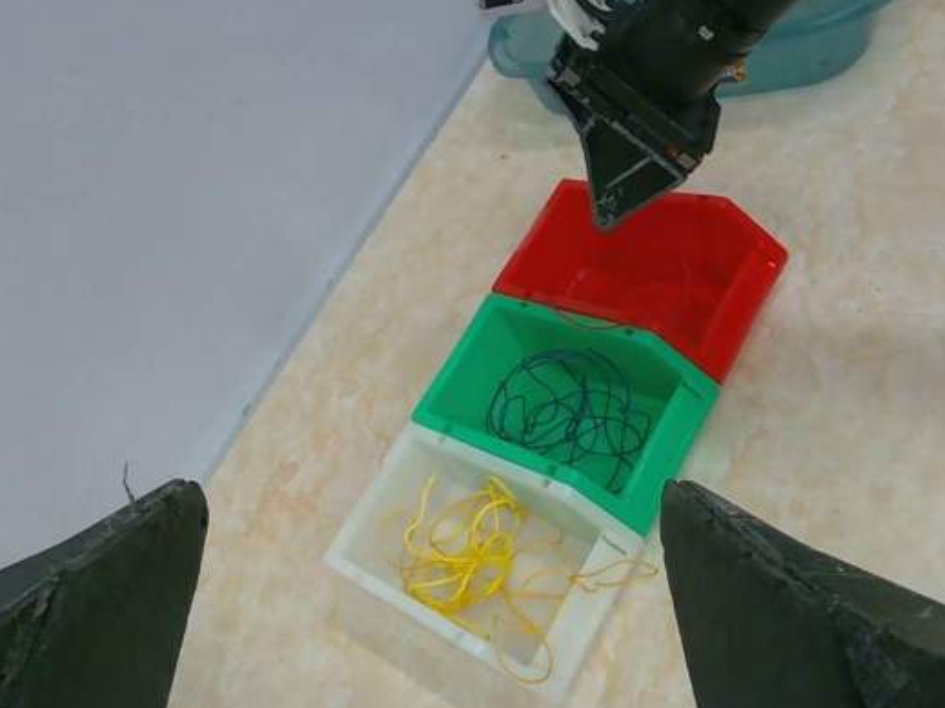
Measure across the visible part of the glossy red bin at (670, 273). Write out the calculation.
Actual size ~ 18.5 cm
Opposite edges: (539, 216), (762, 306)
Size in the image = sqrt((762 - 539)**2 + (306 - 216)**2) = 240 px
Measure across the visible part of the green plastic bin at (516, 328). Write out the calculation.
Actual size ~ 18.5 cm
Opposite edges: (459, 340), (687, 454)
Size in the image = sqrt((687 - 459)**2 + (454 - 340)**2) = 255 px
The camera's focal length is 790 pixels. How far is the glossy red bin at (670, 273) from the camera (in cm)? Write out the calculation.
Depth = focal length * actual size / size in the image = 790 * 18.5 / 240 = 60.9 cm
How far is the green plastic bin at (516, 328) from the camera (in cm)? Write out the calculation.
Depth = focal length * actual size / size in the image = 790 * 18.5 / 255 = 57.3 cm
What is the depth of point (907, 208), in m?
0.582
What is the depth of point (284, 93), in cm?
75.9
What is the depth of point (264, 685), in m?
0.617
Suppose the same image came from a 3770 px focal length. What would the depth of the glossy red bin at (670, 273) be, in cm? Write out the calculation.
Depth = focal length * actual size / size in the image = 3770 * 18.5 / 240 = 290.6 cm
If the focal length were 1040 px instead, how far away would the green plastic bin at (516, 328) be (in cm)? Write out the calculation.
Depth = focal length * actual size / size in the image = 1040 * 18.5 / 255 = 75.5 cm
